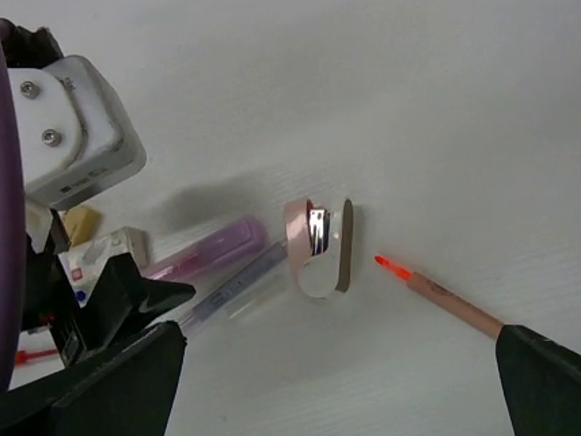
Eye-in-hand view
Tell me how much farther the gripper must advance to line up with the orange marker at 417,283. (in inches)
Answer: 4.8 inches
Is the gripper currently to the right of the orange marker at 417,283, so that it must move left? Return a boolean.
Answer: False
